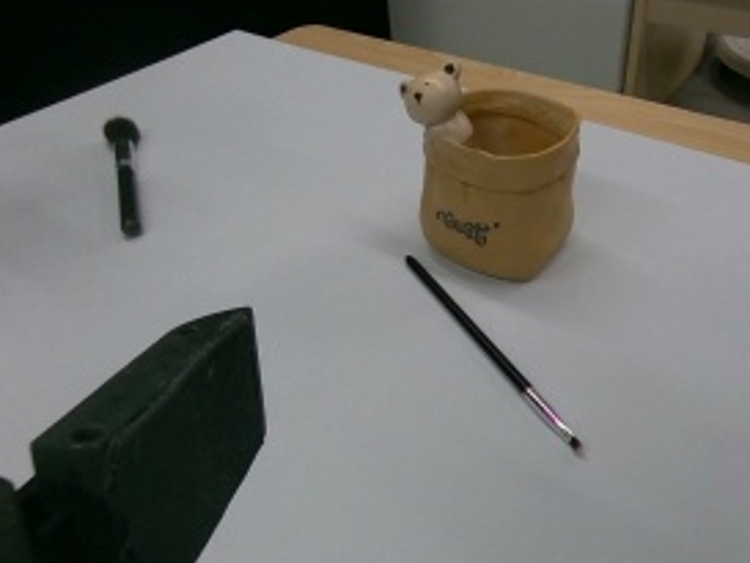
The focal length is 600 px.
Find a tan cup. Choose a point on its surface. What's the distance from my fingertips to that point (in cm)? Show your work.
Where the fingertips would meet: pixel (512, 341), depth ≈ 11.2 cm
Tan cup: pixel (498, 179), depth ≈ 27.6 cm
Ahead = object depth - fingertip depth = 27.6 - 11.2 = 16.4 cm
Right of the fingertips ≈ 0.7 cm
Down from the fingertips ≈ -6.3 cm
Distance = sqrt(ahead^2 + right^2 + down^2) = sqrt(16.4^2 + 0.7^2 + (-6.3)^2) = 17.6 cm
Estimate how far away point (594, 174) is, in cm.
39.7
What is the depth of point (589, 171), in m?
0.399
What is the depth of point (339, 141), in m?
0.444
